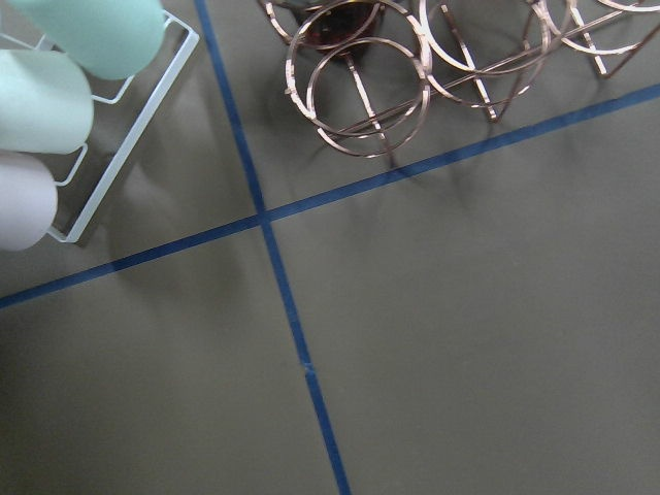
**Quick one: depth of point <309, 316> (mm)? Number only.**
410

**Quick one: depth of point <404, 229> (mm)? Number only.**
397

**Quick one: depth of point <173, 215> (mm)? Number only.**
432

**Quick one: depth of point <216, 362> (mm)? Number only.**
424

